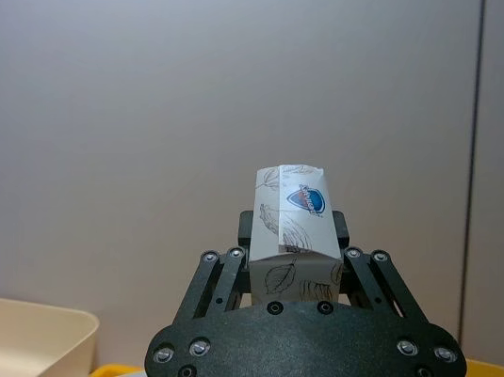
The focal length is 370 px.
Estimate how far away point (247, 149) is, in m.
0.472
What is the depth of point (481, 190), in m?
0.416
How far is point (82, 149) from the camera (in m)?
0.519
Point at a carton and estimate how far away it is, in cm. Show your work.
Pixel: (294, 249)
Opposite edges: (251, 235), (335, 231)
Span in pixels = sqrt((335 - 251)**2 + (235 - 231)**2) = 84 px
Physical span ~ 3.4 cm
Depth = focal length * physical span / span in pixels = 370 * 3.4 / 84 = 15.0 cm
